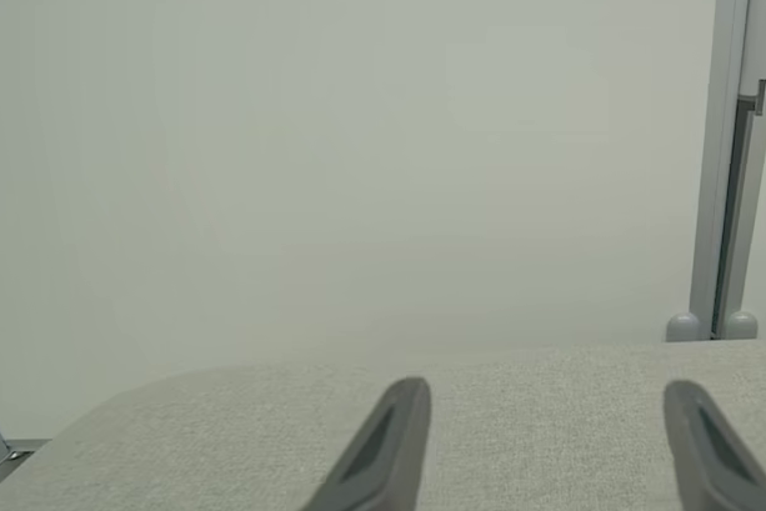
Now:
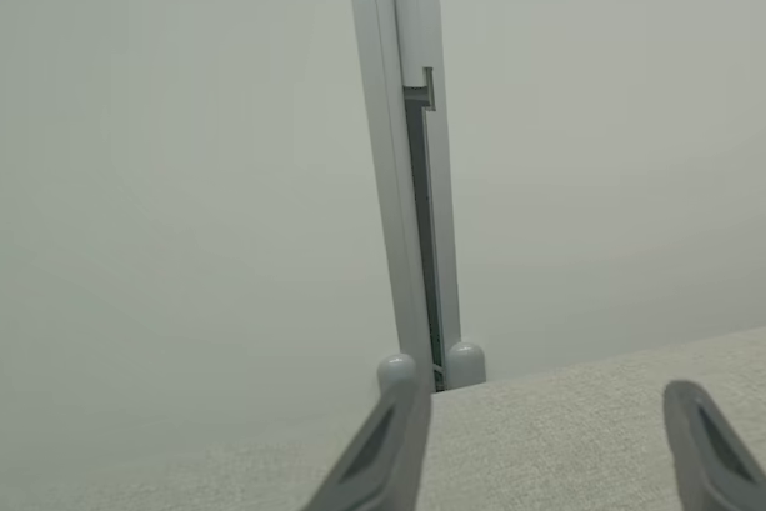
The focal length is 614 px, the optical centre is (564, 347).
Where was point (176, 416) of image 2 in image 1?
[518, 333]
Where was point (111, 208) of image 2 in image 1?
[513, 174]
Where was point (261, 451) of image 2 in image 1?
[637, 350]
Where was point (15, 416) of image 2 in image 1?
[418, 314]
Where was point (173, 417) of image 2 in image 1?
[515, 334]
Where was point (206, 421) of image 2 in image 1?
[536, 341]
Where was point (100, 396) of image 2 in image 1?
[473, 310]
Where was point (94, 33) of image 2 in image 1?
[530, 48]
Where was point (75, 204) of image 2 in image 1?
[491, 169]
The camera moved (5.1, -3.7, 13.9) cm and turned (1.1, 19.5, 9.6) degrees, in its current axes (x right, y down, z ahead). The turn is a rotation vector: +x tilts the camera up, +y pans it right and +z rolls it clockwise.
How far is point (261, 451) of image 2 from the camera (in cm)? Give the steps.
In image 1: (637, 350)
Lens distortion: small
Corrected for the turn = (637, 350) rotated by (-1.1, -19.5, -9.6) degrees = (427, 367)
Shift in x = 427 - 261 = 166 px
Pixels from centre = 427 - 564 = -137 px
Depth = (focal length * move right - pixels from centre * move ahead) / shift = (614 * 5.1 - (-137) * 13.9) / 166 = (3131.4 - (-1904.3)) / 166 = 5035.7 / 166 = 30.3 cm
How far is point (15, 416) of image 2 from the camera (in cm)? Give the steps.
In image 1: (418, 314)
Lens distortion: too large to triangulate
Estimated depth: about 51.8 cm
